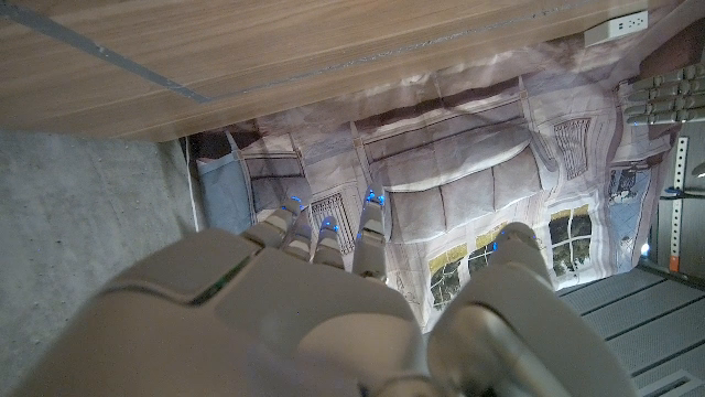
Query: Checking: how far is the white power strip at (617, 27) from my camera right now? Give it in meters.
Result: 0.718
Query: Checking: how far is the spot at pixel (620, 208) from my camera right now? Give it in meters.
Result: 0.926
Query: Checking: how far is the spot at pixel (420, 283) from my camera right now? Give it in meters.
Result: 0.869
